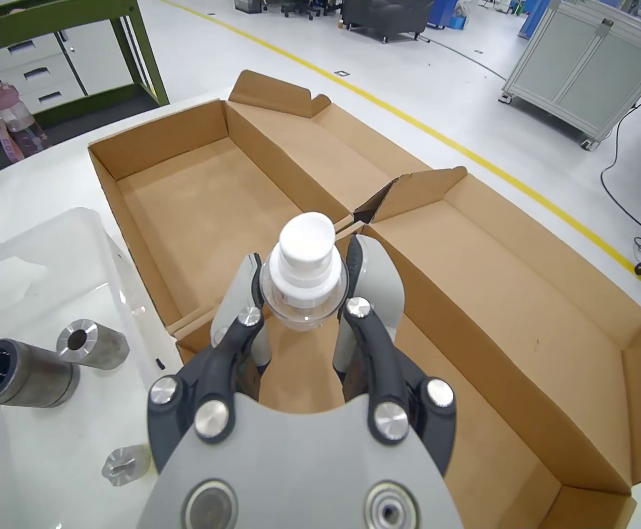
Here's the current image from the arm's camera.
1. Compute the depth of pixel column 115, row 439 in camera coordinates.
Pixel column 115, row 439 lies at roughly 0.21 m from the camera.
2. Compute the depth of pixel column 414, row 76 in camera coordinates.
Pixel column 414, row 76 lies at roughly 2.31 m from the camera.
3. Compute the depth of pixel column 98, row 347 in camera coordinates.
Pixel column 98, row 347 lies at roughly 0.21 m from the camera.
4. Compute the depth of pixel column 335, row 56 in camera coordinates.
Pixel column 335, row 56 lies at roughly 2.43 m from the camera.
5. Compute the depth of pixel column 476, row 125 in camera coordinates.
Pixel column 476, row 125 lies at roughly 1.85 m from the camera.
